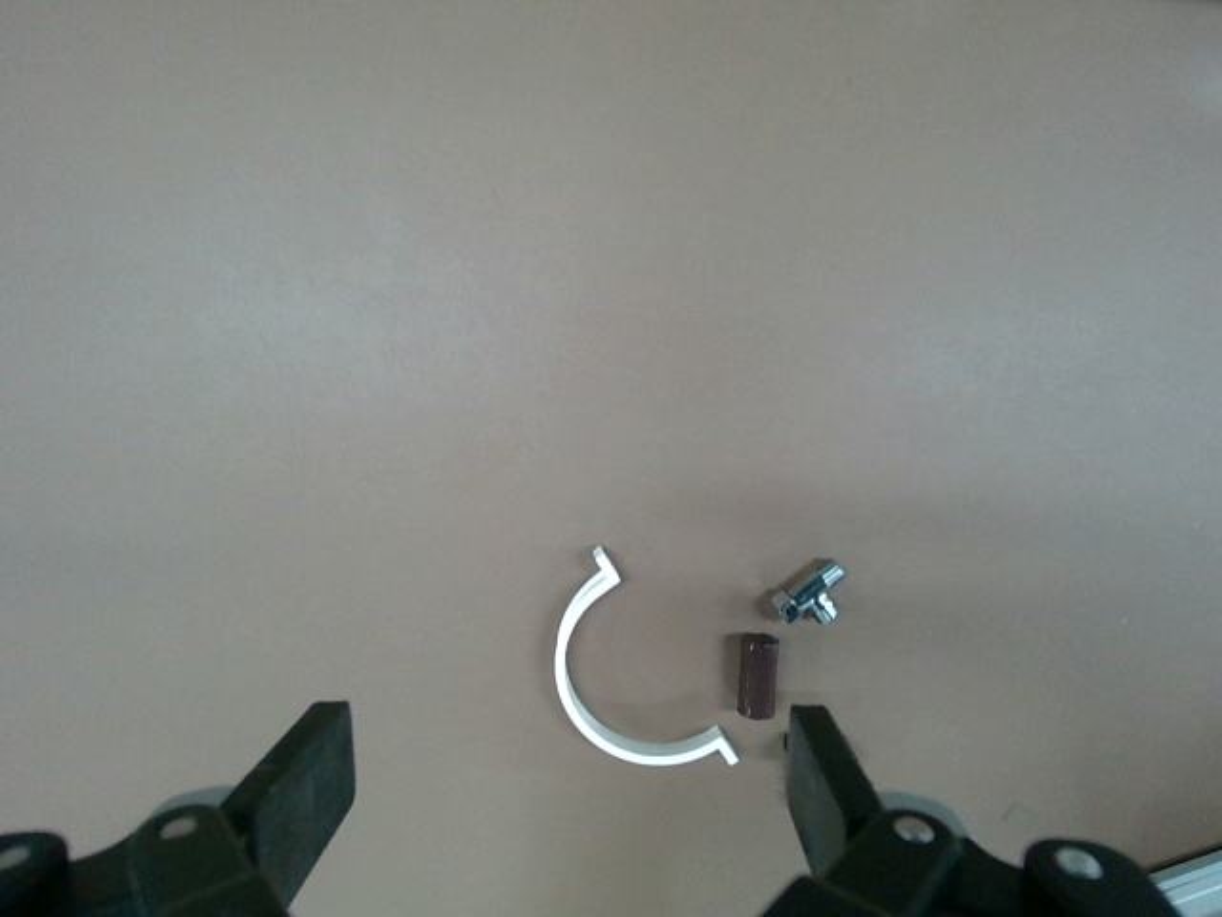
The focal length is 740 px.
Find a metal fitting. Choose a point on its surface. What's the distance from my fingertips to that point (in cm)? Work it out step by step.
Where the fingertips would meet: pixel (570, 746), depth: about 16.4 cm
Metal fitting: pixel (804, 600), depth: about 57.1 cm
Ahead = object depth - fingertip depth = 57.1 - 16.4 = 40.7 cm
Right of the fingertips: about 15.5 cm
Down from the fingertips: about 4.1 cm
Total distance = sqrt(ahead^2 + right^2 + down^2) = sqrt(40.7^2 + 15.5^2 + 4.1^2) = 43.7 cm
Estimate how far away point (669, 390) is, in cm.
57.0
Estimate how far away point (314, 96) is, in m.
0.539
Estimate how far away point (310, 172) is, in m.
0.543
